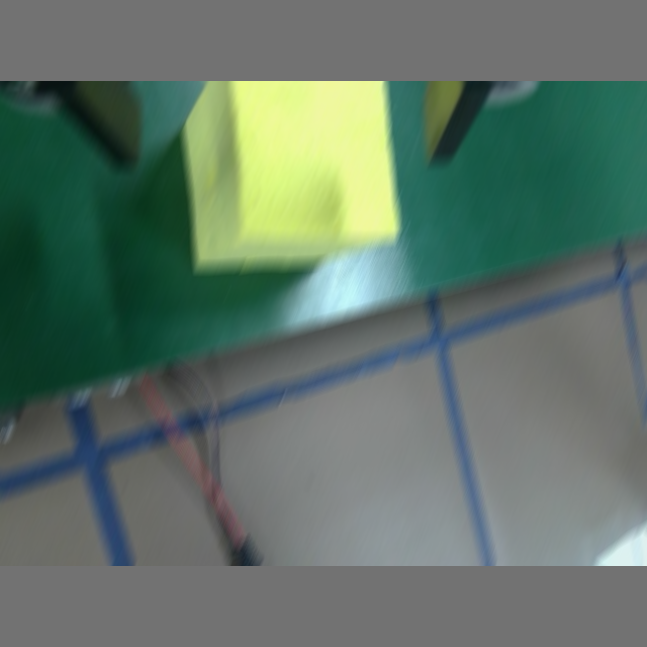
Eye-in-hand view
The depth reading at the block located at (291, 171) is 14.4 cm.
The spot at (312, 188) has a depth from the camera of 14.7 cm.
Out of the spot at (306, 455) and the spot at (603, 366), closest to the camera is the spot at (306, 455).
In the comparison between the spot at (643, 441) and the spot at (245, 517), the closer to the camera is the spot at (245, 517).
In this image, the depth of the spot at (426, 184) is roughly 24.7 cm.
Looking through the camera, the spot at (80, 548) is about 23.4 cm away.
